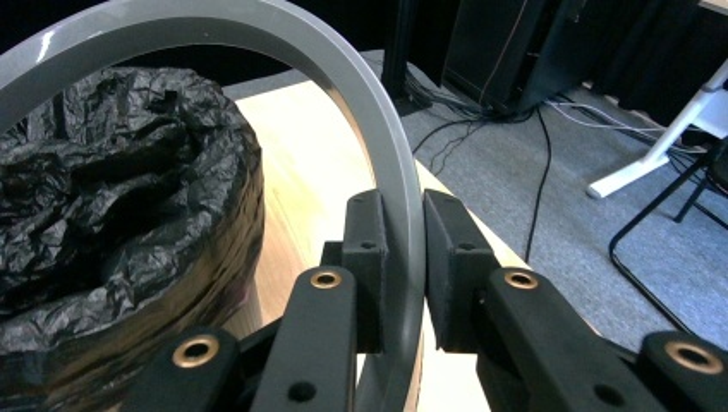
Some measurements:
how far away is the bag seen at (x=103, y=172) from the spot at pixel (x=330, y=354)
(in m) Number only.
0.228
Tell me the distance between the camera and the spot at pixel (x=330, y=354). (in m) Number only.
0.054
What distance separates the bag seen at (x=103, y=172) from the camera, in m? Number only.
0.221
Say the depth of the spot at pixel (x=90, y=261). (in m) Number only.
0.221
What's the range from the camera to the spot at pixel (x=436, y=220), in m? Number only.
0.089
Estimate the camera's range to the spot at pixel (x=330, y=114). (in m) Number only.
0.754
